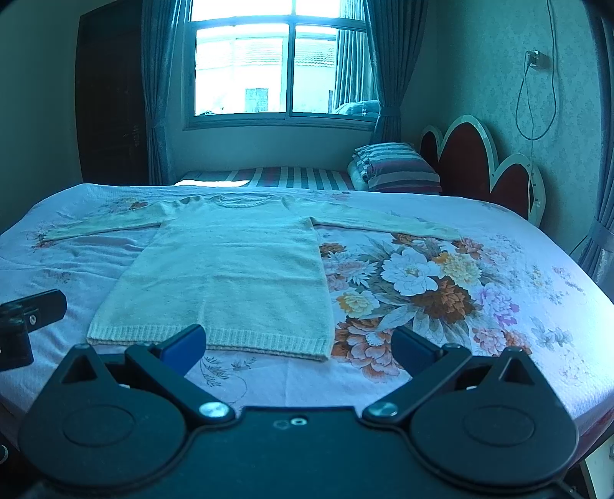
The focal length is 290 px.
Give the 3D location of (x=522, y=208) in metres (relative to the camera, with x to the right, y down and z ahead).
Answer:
(1.072, -0.261, 1.066)

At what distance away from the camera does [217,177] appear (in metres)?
2.142

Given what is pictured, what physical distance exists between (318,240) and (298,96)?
6.702ft

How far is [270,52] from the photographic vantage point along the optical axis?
6.363 ft

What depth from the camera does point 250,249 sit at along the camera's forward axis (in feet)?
1.884

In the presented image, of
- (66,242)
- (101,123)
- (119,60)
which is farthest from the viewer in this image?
(101,123)

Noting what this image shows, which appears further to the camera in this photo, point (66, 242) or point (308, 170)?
point (308, 170)

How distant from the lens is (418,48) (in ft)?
5.738

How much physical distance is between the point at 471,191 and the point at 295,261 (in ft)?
4.974

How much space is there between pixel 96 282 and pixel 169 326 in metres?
0.222

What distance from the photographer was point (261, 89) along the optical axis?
83.59 inches

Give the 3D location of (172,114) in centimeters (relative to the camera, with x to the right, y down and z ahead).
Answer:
(-109.0, -125.6, 204.0)

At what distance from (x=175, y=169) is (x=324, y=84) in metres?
1.486

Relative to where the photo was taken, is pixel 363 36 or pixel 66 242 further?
pixel 363 36

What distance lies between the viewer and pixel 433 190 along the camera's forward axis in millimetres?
1654

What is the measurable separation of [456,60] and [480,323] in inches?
85.34

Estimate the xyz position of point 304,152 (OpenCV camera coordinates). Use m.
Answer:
(0.039, -0.922, 2.312)

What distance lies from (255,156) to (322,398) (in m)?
2.303

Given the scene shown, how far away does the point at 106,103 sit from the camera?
6.280 feet

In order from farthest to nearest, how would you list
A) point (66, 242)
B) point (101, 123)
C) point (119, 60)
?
1. point (101, 123)
2. point (119, 60)
3. point (66, 242)

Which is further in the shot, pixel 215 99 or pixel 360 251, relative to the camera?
pixel 215 99

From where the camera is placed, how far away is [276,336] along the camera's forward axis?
37.9 cm

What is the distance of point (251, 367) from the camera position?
0.334 metres
